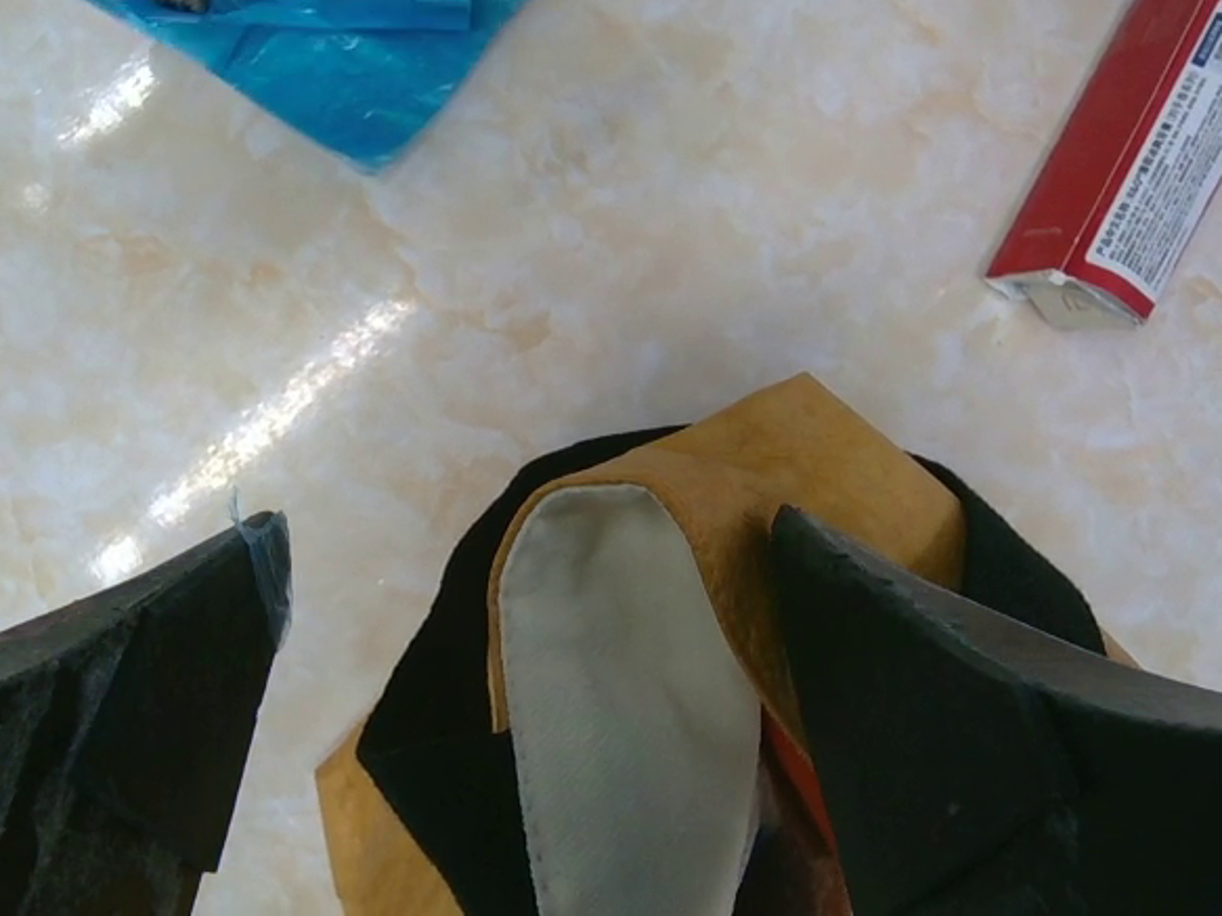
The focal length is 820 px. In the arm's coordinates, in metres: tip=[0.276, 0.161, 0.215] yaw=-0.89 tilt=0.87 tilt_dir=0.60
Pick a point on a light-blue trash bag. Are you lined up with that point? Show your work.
Light-blue trash bag: pixel (348, 19)
Going straight down, the gripper lands at: (491, 462)
Error right in the image ≈ -0.059 m
Error up in the image ≈ 0.179 m
Image right, in the arm's axes = (cos(yaw), sin(yaw)) = (cos(-0.89), sin(-0.89)) = (0.629, -0.777)
Image up, in the arm's axes = (-sin(yaw), cos(yaw)) = (0.777, 0.629)
Move = error right × image right + error up × image up = -0.059 × (0.629, -0.777) + 0.179 × (0.777, 0.629) = (0.102, 0.158) m
New position = tip + move = (0.276, 0.161) + (0.102, 0.158) = (0.378, 0.319) m
Length of the move = √(0.102² + 0.158²) = 0.188 m
Lined up (within 0.02 m)? 0.188 ≥ 0.02, so no
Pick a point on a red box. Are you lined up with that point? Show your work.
Red box: pixel (1107, 219)
Going straight down, the gripper lands at: (491, 462)
Error right in the image ≈ 0.238 m
Error up in the image ≈ 0.100 m
Image right, in the arm's axes = (cos(yaw), sin(yaw)) = (cos(-0.89), sin(-0.89)) = (0.629, -0.777)
Image up, in the arm's axes = (-sin(yaw), cos(yaw)) = (0.777, 0.629)
Move = error right × image right + error up × image up = 0.238 × (0.629, -0.777) + 0.100 × (0.777, 0.629) = (0.227, -0.122) m
New position = tip + move = (0.276, 0.161) + (0.227, -0.122) = (0.503, 0.039) m
Length of the move = √(0.227² + (-0.122)²) = 0.258 m
Lined up (within 0.02 m)? 0.258 ≥ 0.02, so no
